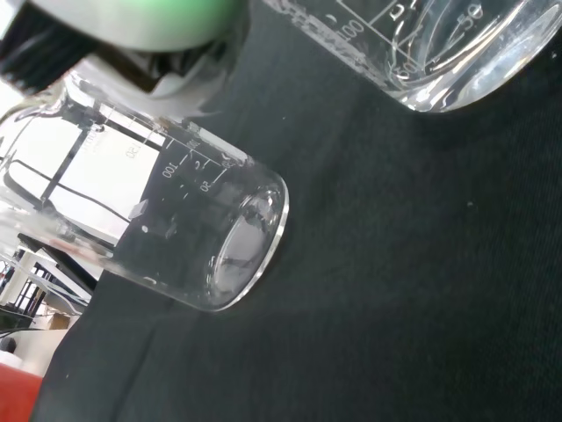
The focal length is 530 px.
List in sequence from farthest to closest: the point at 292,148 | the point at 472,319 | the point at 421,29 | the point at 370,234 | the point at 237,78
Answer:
the point at 237,78, the point at 292,148, the point at 370,234, the point at 421,29, the point at 472,319

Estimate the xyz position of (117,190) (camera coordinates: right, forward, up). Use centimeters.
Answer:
(-5.4, 17.4, 0.7)

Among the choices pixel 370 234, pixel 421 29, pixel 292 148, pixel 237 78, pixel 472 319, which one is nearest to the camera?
pixel 472 319

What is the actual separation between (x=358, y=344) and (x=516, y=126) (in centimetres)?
6.2

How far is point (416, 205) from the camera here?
137 millimetres

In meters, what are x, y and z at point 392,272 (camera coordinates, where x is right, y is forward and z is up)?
(0.027, 0.131, -0.015)

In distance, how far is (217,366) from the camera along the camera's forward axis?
0.188 m

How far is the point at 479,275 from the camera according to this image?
0.354ft

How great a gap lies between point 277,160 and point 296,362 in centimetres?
11.2

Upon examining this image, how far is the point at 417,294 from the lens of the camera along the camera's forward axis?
0.120 m

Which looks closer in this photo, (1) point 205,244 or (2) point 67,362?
(1) point 205,244

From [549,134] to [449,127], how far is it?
3.3cm

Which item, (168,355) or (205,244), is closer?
(205,244)

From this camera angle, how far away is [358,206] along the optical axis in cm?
16.0

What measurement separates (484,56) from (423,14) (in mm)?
18

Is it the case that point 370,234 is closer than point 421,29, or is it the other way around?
point 421,29

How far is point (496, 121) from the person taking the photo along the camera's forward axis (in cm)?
12.6

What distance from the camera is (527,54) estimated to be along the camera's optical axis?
0.411 ft

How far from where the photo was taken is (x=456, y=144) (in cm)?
13.5

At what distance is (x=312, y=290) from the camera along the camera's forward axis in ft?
0.522

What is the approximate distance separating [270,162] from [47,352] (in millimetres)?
458

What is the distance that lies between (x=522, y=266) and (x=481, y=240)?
0.51 inches

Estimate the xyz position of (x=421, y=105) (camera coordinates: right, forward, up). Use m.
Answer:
(0.037, 0.144, 0.029)
